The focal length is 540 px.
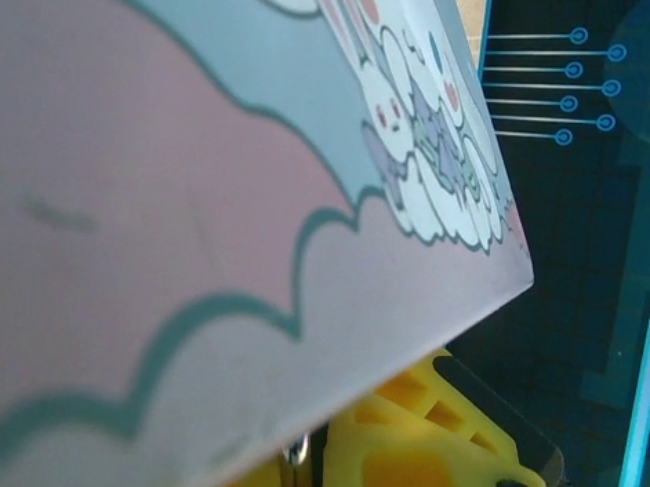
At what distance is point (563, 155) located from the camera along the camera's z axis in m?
0.609

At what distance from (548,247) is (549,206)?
0.155ft

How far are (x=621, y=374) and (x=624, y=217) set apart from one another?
0.172m

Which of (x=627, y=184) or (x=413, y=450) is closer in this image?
(x=413, y=450)

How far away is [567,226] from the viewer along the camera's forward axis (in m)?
0.615

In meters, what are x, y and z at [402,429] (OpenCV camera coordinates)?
(0.011, 0.026, 0.076)

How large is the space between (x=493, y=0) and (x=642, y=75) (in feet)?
0.595

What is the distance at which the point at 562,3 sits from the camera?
1.948 ft

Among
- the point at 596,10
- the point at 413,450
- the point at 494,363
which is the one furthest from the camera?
the point at 494,363

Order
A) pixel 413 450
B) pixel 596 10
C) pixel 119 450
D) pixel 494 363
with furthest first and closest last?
pixel 494 363 > pixel 596 10 > pixel 413 450 > pixel 119 450

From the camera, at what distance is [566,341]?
24.70 inches

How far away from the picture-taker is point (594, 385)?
2.032 feet

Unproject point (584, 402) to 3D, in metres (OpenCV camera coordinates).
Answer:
(0.292, 0.178, 0.625)

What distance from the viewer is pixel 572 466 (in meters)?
0.638

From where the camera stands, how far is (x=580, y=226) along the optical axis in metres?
0.609

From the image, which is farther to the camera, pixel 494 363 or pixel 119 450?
pixel 494 363

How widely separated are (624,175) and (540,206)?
0.089m

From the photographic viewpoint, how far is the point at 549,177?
2.028 feet

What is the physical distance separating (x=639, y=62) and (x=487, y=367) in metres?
0.378

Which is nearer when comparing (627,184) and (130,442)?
(130,442)

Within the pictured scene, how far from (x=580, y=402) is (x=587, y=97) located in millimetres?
341

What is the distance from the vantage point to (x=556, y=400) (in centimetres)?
63.8

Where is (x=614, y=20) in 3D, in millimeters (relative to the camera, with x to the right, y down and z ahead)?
(308, -238, 574)
